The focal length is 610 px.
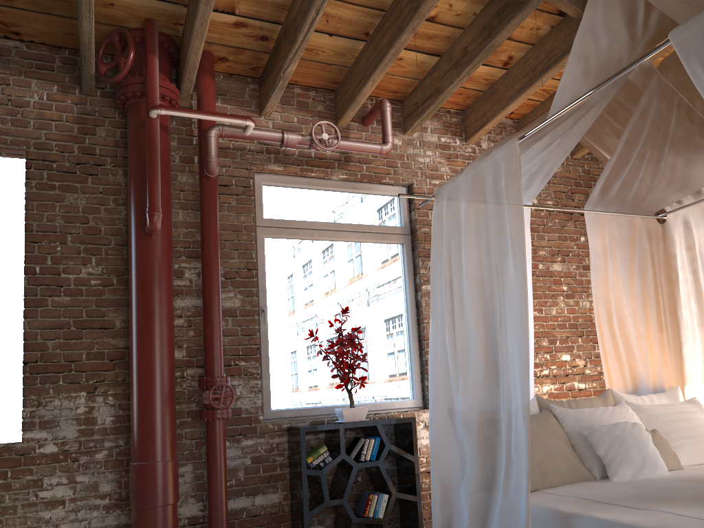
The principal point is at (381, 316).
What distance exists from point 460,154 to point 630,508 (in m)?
3.45

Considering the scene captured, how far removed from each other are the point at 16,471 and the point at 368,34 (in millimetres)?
3472

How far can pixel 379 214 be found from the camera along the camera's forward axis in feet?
15.8

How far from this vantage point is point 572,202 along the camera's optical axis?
5581 millimetres

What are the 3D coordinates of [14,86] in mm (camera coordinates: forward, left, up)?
(3780, 2296, 1430)

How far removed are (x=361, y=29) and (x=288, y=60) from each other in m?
0.57

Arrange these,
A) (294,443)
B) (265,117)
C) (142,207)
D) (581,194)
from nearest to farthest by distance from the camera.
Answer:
(142,207)
(294,443)
(265,117)
(581,194)

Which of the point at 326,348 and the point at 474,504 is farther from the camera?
the point at 326,348

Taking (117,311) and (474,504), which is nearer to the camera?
(474,504)

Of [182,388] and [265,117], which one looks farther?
[265,117]

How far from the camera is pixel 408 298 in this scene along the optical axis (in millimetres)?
4809

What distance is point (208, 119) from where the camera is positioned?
3.70 metres

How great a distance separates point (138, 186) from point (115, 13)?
3.40 feet

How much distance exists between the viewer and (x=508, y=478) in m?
2.70

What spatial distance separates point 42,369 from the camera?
3.61 meters

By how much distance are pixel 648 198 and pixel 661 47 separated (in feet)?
6.71

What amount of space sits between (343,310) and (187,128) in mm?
1656

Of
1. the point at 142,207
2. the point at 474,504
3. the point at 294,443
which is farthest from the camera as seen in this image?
the point at 294,443

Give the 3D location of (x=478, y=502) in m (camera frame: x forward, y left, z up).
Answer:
(2.89, -0.46, -0.89)

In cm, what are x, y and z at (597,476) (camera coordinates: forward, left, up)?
(311, -111, -82)

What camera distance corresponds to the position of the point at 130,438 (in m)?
3.76

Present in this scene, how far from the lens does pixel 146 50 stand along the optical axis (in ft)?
12.1

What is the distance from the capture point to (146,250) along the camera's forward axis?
3.66 m
